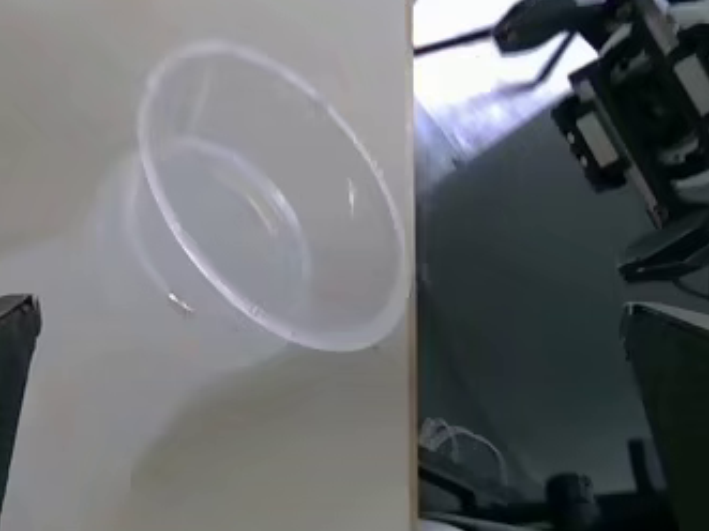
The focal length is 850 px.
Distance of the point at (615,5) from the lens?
33 centimeters

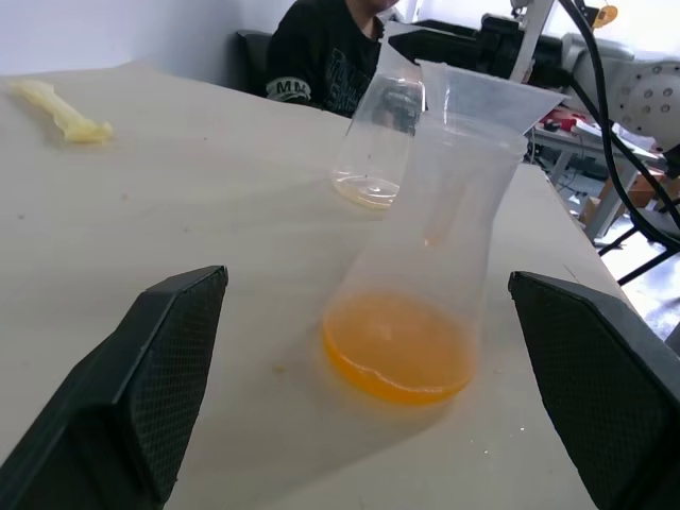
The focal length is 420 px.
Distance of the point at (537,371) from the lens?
9 centimeters

